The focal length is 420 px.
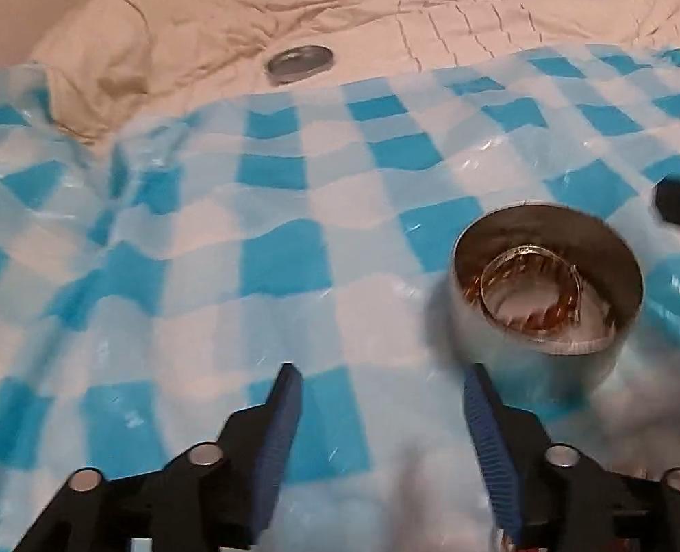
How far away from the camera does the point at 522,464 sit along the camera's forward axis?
0.241ft

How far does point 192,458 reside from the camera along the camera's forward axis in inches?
3.02

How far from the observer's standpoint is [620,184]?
246 mm

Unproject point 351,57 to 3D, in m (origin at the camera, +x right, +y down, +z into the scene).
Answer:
(0.012, -0.317, 0.556)

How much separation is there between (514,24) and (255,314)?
0.623 metres

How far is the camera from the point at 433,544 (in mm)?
149

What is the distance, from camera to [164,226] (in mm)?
309

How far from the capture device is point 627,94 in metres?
0.360

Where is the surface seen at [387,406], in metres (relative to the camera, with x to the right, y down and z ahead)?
(0.022, 0.063, 0.195)

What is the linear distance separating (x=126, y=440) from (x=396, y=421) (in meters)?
0.140

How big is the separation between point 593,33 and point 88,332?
787mm

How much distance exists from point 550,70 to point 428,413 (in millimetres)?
417

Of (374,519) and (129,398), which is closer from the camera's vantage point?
(374,519)

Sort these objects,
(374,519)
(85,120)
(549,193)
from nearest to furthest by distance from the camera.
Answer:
1. (374,519)
2. (549,193)
3. (85,120)

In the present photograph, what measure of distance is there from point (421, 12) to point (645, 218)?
584mm

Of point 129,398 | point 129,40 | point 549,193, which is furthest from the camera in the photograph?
point 129,40

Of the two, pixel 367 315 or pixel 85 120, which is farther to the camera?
pixel 85 120

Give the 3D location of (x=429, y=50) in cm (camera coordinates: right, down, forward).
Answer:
(12.3, -32.7, 54.1)

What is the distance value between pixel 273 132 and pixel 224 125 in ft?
0.167

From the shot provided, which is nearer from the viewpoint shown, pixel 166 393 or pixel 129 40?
pixel 166 393

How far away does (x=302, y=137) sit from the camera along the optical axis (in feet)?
1.279

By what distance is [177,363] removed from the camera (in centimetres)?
22.2

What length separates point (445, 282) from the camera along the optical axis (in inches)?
9.49
